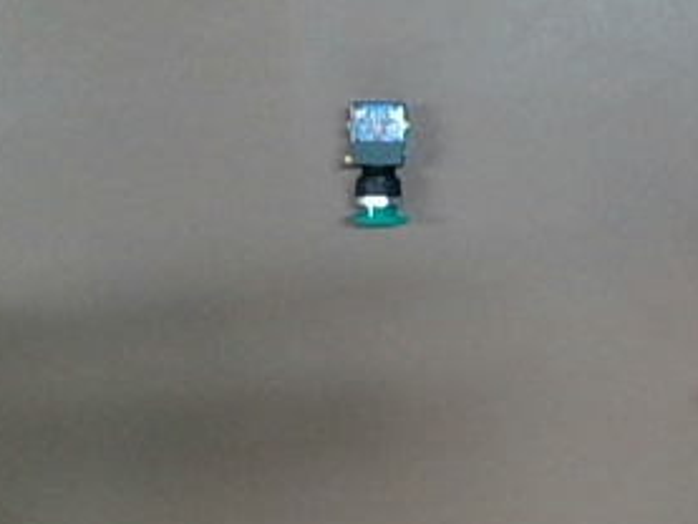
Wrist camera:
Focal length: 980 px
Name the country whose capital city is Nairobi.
Kenya

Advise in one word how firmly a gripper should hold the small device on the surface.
Gently

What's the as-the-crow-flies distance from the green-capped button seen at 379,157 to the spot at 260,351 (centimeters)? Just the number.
15.7

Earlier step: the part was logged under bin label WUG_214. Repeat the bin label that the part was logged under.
WUG_214

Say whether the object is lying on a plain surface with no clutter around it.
Yes, it is.

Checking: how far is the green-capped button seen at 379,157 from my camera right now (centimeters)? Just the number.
61.2

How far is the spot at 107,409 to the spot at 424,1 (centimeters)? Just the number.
34.6

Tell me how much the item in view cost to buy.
Can't tell from the photo.

